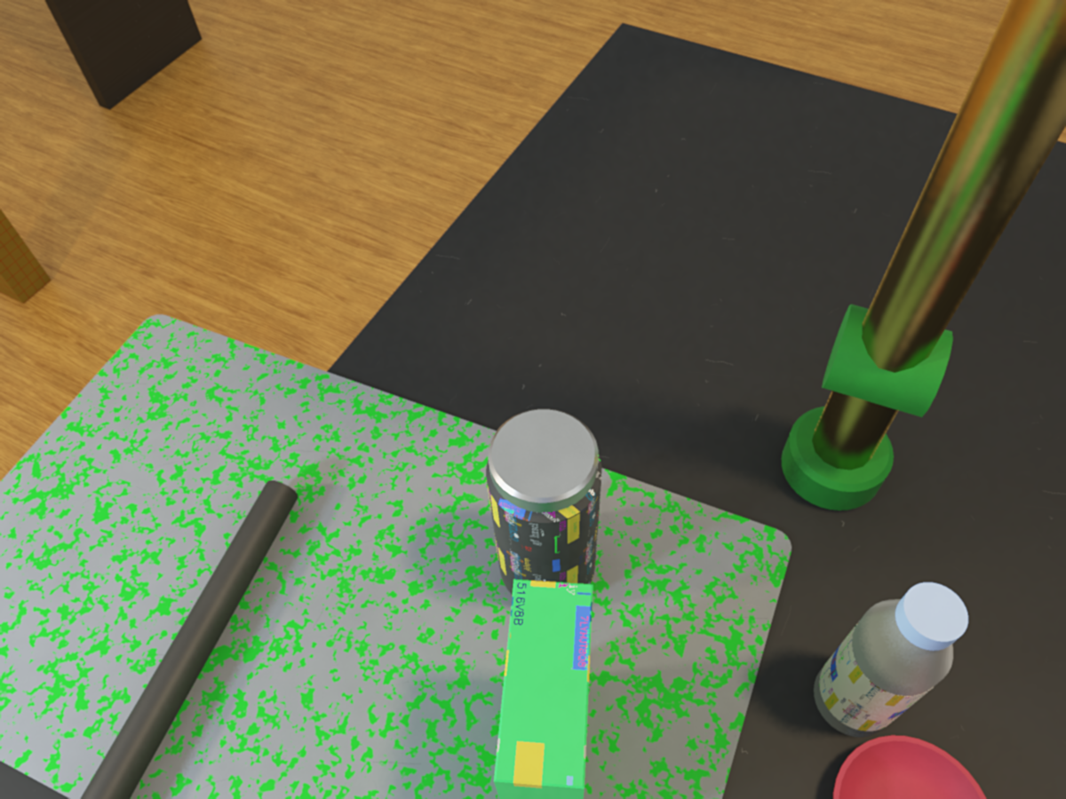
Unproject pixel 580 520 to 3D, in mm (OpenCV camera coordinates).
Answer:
(27, 68, 475)

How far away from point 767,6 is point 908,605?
2.399 metres

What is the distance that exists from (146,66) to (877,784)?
7.998 ft

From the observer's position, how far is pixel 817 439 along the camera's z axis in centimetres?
59.1

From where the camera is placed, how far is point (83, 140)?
2164 mm

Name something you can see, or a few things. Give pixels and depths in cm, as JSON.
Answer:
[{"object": "jar", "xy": [544, 497], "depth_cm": 44.8}]

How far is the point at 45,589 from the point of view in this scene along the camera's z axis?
0.590 m

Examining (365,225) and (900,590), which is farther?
(365,225)

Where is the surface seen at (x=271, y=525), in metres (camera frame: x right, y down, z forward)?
(-0.182, 0.087, 0.591)

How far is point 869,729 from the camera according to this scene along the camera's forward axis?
50.5 centimetres

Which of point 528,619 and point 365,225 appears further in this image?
point 365,225

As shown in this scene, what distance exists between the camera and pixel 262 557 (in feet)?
1.920

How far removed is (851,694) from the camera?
48.1 cm

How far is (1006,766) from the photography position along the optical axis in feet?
1.670

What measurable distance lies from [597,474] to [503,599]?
14.8 centimetres

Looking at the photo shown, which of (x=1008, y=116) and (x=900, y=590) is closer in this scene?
(x=1008, y=116)

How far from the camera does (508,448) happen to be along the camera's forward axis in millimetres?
467

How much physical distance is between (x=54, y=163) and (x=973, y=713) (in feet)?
7.532
